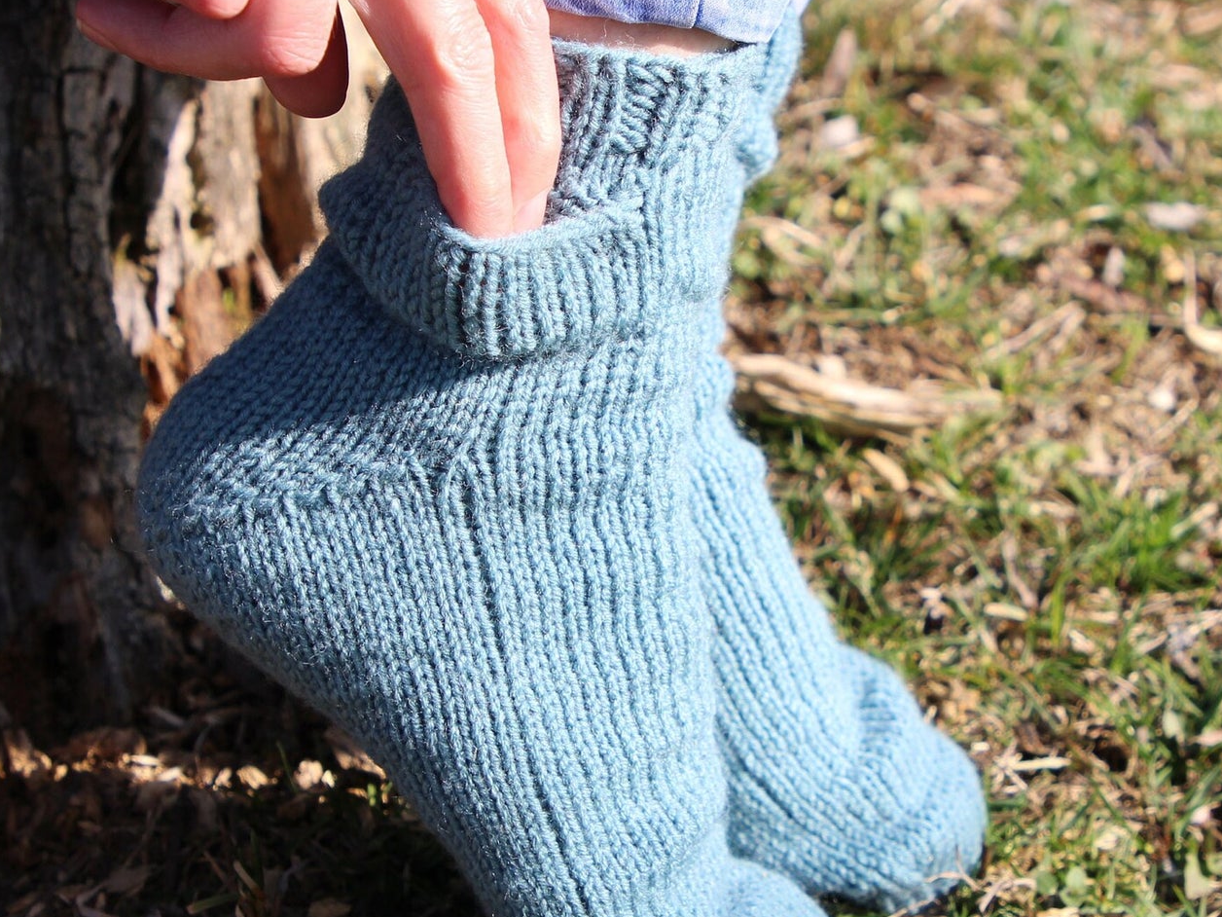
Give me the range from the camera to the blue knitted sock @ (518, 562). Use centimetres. Somewhere near 50.6 cm.
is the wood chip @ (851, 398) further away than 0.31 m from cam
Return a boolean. true
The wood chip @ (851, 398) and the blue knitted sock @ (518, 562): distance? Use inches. Straight line: 9.9 in.
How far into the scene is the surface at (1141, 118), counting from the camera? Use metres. Depth: 0.852 m.
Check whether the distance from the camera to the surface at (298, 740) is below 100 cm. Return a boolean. true
